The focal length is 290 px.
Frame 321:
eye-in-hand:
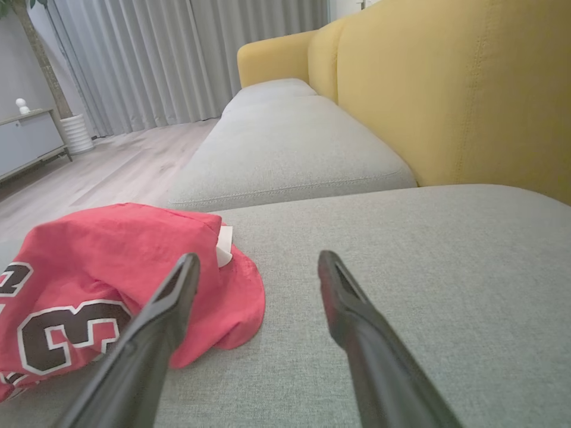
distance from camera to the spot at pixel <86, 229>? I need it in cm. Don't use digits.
twenty centimetres

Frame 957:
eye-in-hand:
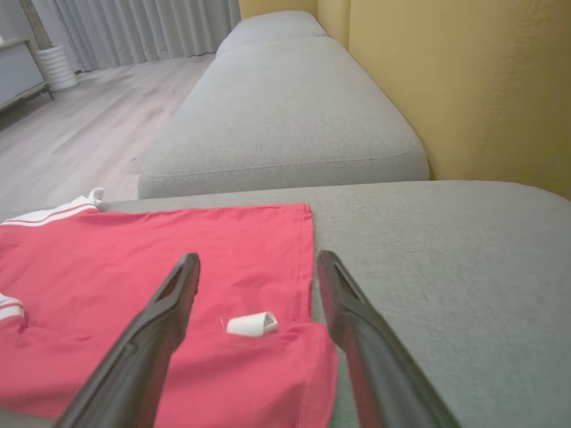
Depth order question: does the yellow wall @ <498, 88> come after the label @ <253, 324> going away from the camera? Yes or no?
yes

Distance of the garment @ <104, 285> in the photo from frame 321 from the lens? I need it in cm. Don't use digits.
nineteen centimetres

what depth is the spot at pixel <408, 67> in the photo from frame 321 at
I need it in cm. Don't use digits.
sixty-eight centimetres

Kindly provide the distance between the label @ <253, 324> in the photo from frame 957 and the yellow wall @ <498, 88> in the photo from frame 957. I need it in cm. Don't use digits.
forty-seven centimetres

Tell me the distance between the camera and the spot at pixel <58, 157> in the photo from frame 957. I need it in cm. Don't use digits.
one hundred forty-five centimetres

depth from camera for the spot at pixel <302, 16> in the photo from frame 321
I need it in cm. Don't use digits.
three hundred twenty-five centimetres

